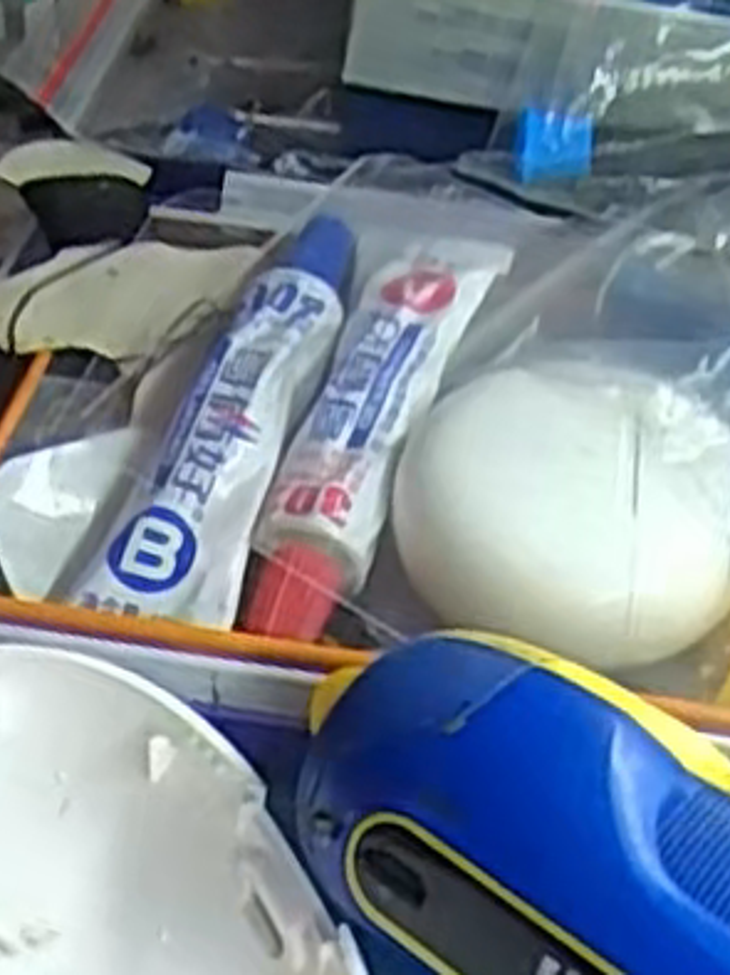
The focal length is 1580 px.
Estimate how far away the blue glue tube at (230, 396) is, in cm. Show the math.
Opposite edges: (341, 219), (113, 612)
Actual size ≈ 6.3 cm
Size in the image = sqrt((341 - 113)^2 + (612 - 219)^2) = 454 px
Distance = focal length * actual size / size in the image = 1580 * 6.3 / 454 = 21.9 cm
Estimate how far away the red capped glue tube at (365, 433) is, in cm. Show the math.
Opposite edges: (451, 239), (271, 637)
Actual size ≈ 6.0 cm
Size in the image = sqrt((451 - 271)^2 + (637 - 239)^2) = 437 px
Distance = focal length * actual size / size in the image = 1580 * 6.0 / 437 = 21.7 cm
